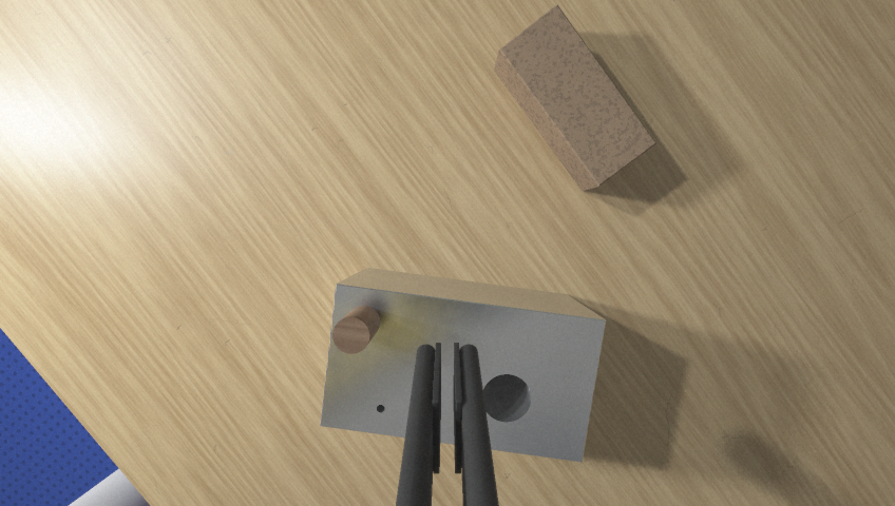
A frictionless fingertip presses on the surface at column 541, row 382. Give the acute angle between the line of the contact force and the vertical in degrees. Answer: about 0 deg
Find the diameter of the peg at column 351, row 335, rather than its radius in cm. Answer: about 1.6cm
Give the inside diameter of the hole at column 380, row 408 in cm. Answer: about 0.4cm
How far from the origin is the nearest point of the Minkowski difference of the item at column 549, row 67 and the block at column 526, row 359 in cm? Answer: about 6.7cm
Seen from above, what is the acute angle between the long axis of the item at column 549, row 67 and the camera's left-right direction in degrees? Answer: about 53 deg
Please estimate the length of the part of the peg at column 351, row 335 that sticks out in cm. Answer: about 2.3cm
